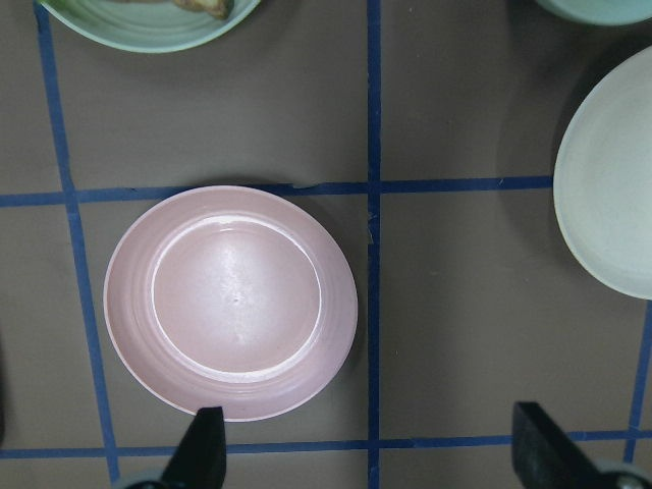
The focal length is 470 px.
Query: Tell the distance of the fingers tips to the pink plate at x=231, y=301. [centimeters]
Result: 26.1 cm.
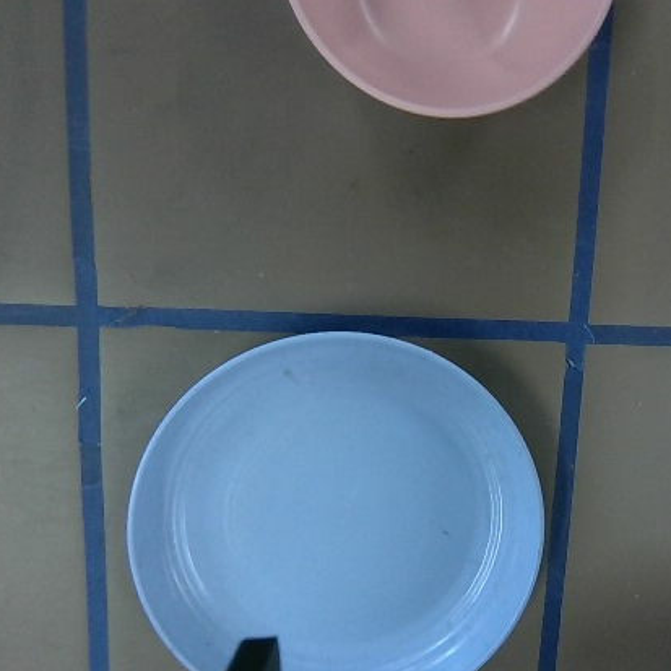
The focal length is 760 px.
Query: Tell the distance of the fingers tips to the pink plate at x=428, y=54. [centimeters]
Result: 27.3 cm.
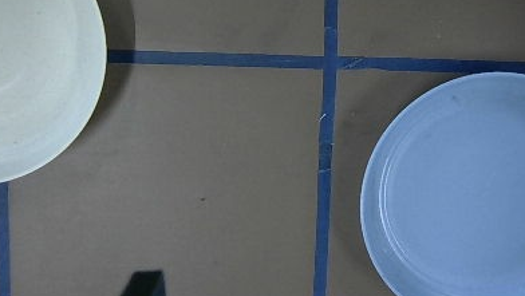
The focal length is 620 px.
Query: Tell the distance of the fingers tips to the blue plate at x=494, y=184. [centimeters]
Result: 35.7 cm.
